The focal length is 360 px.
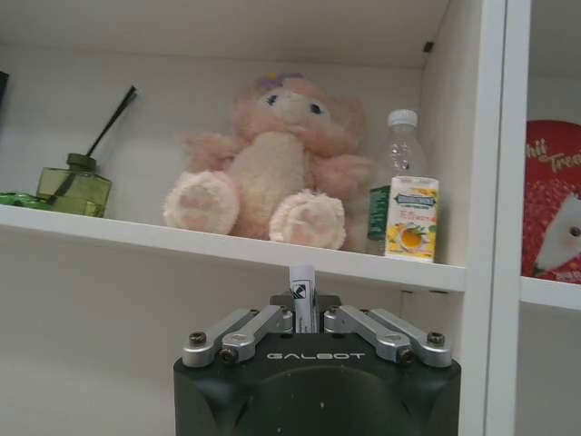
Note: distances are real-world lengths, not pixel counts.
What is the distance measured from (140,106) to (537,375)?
0.697 metres

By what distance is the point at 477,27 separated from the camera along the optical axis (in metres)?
0.305

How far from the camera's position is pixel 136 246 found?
0.305 m

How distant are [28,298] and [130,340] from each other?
18.6 centimetres

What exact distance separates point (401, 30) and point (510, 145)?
0.283 m

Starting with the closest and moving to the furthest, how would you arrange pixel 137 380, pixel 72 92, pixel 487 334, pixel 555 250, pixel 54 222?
pixel 487 334 < pixel 54 222 < pixel 555 250 < pixel 137 380 < pixel 72 92

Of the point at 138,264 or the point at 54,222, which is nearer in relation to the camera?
the point at 54,222

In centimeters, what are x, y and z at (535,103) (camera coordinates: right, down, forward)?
(36.0, -17.2, 51.2)

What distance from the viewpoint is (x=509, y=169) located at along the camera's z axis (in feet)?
0.883

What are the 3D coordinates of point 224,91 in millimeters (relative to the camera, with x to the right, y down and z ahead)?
(-101, -210, 574)

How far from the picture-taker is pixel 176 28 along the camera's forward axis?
1.748 ft

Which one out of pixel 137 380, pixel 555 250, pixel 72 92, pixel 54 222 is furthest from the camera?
pixel 72 92

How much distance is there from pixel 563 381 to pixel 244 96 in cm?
55.4

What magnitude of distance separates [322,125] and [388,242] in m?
0.202

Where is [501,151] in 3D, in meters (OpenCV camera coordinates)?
(0.165, -0.054, 0.272)

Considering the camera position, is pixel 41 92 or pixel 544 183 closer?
pixel 544 183

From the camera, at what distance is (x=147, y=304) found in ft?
1.717

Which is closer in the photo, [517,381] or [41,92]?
[517,381]

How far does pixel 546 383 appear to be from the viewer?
44.5cm

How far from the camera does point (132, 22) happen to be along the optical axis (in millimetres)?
531

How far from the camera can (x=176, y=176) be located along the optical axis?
0.557 meters

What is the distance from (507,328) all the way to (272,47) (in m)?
0.484

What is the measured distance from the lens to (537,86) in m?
0.515
